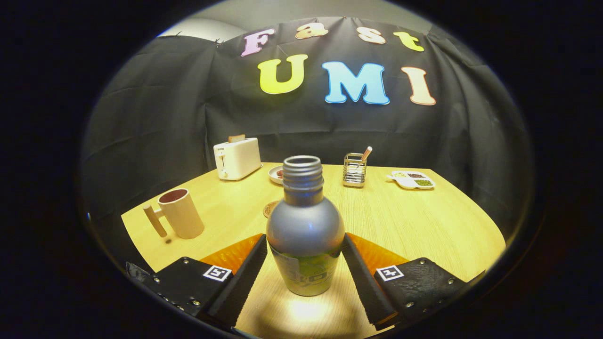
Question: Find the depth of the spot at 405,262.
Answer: 67 mm

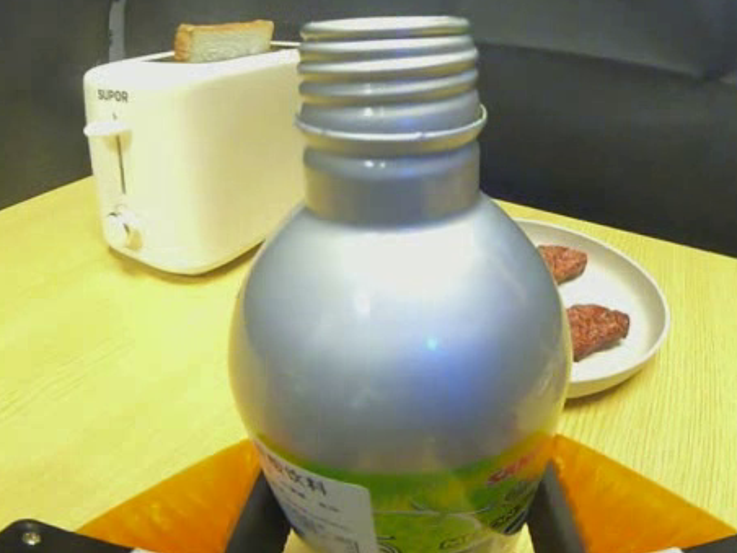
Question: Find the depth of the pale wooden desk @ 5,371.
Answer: 282 mm

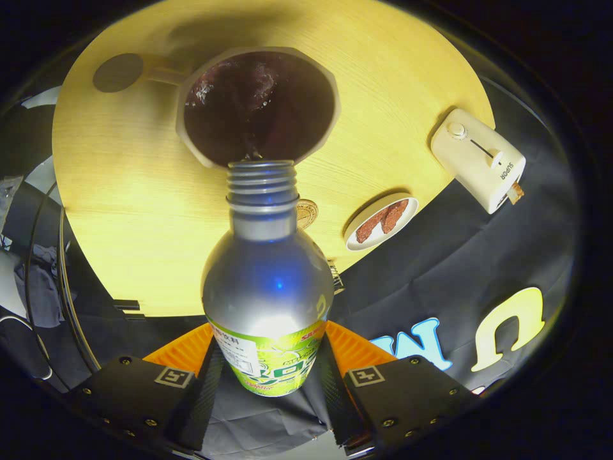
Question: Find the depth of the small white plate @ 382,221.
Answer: 470 mm

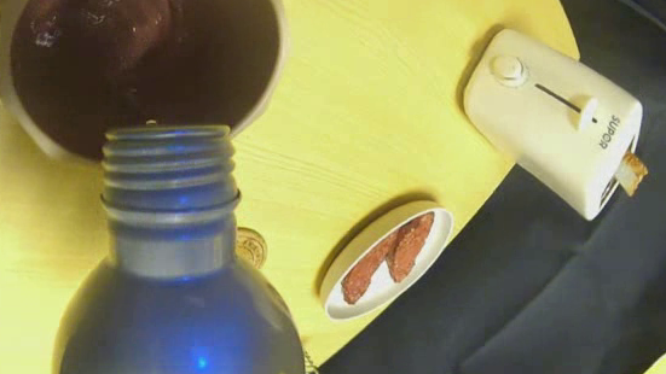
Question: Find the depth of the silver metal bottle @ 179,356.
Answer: 64 mm

